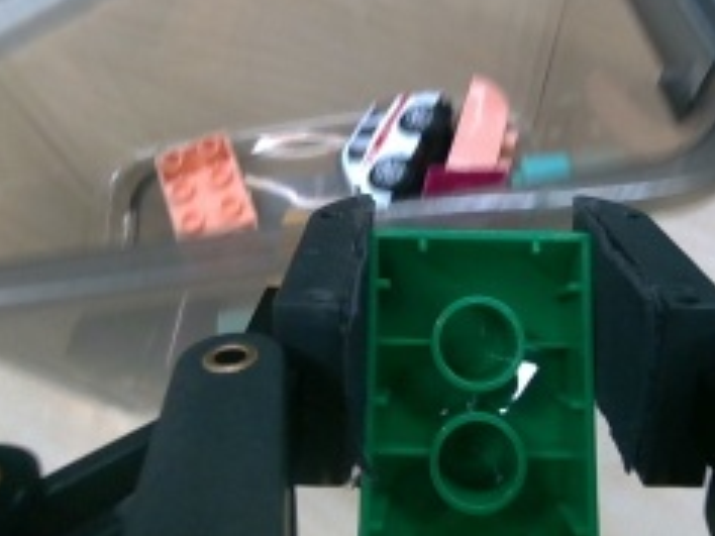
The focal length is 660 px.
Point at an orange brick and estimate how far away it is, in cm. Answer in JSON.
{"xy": [207, 183], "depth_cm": 27.6}
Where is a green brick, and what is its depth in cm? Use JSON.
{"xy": [480, 389], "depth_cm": 8.3}
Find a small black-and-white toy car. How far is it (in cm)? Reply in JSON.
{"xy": [395, 140], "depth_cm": 25.6}
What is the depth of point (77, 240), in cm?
28.8
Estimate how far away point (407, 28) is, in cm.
28.6
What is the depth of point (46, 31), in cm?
25.0
